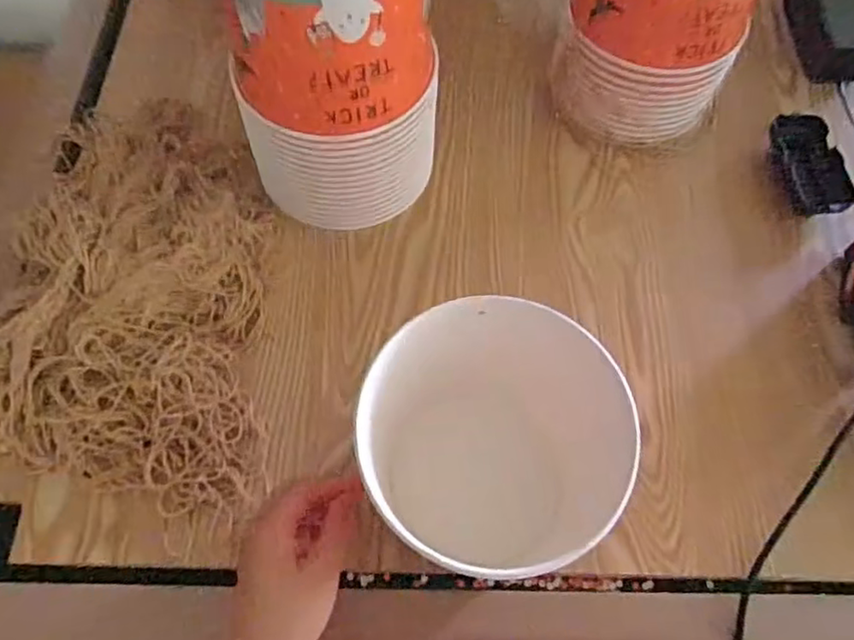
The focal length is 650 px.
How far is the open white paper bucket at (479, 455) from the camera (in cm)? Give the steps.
Edges: (353, 438), (642, 438)
Actual span ≈ 19.4 cm
Span in the image = 642 - 353 = 289 px
Depth = focal length · actual span / span in the image = 650 · 19.4 / 289 = 43.6 cm
